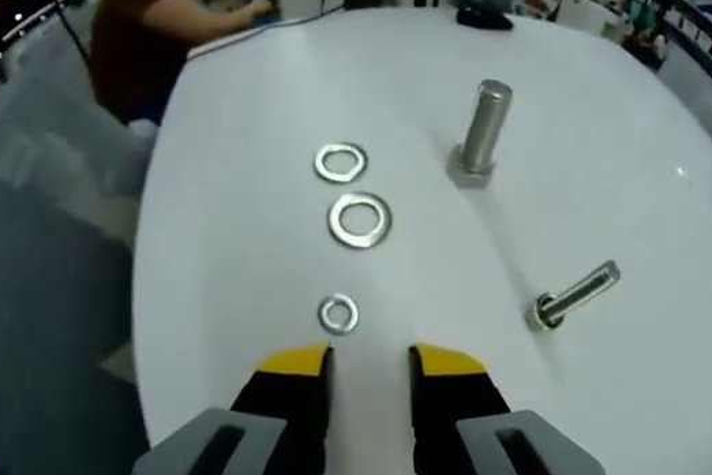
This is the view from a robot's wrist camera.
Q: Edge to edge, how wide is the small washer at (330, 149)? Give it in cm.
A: 3.4
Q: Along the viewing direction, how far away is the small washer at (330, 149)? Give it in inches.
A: 7.7
